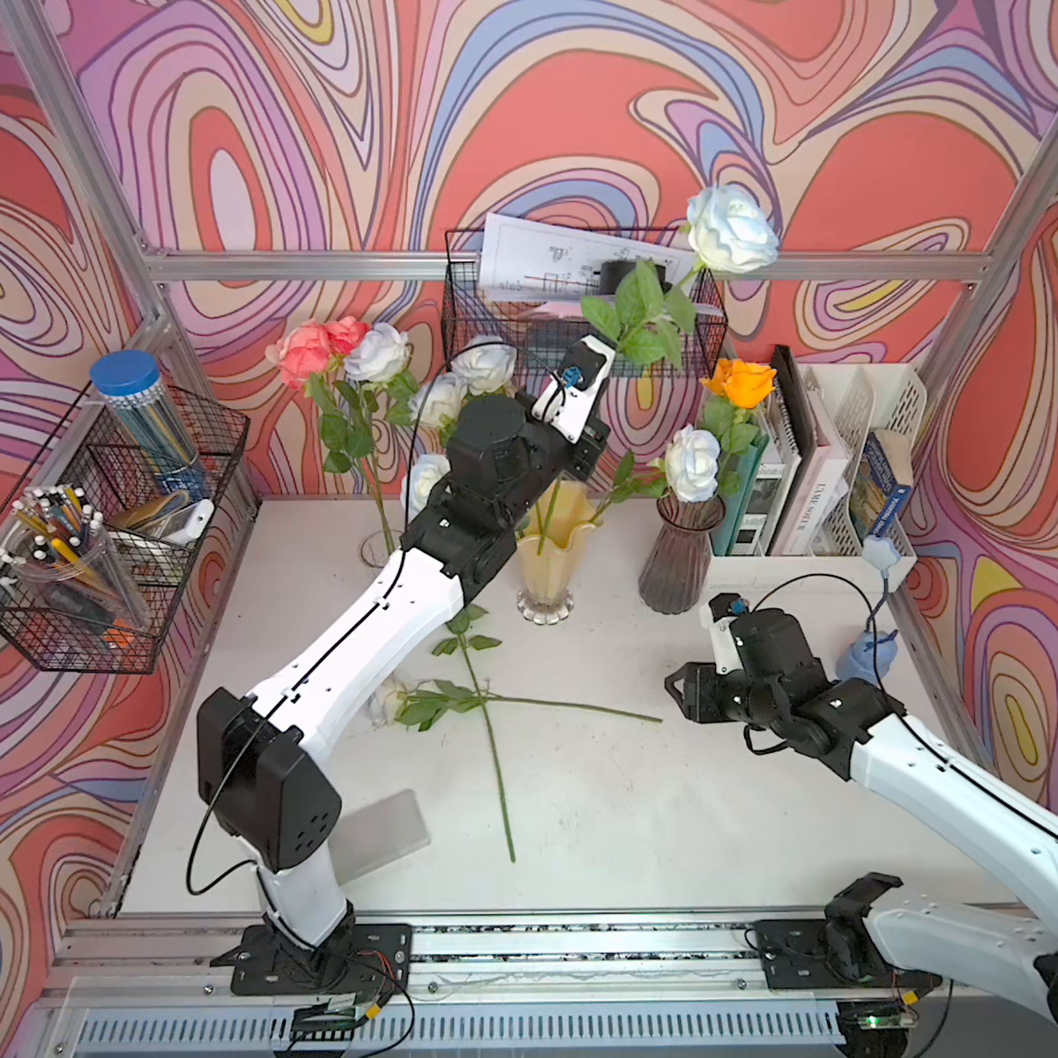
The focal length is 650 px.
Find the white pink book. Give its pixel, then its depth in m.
(830, 470), 0.924 m
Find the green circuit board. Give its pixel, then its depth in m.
(321, 1021), 0.734 m
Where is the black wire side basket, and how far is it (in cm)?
(85, 568), 62.7 cm
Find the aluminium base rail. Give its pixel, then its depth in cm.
(476, 987), 73.2 cm
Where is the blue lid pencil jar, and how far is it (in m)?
(130, 384), 0.706 m
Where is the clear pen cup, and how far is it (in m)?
(61, 554), 0.588 m
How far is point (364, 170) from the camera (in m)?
0.84
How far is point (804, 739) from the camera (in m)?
0.58
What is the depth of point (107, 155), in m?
0.81
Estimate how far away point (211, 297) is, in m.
0.95
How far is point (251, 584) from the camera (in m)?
1.18
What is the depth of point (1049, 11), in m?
0.72
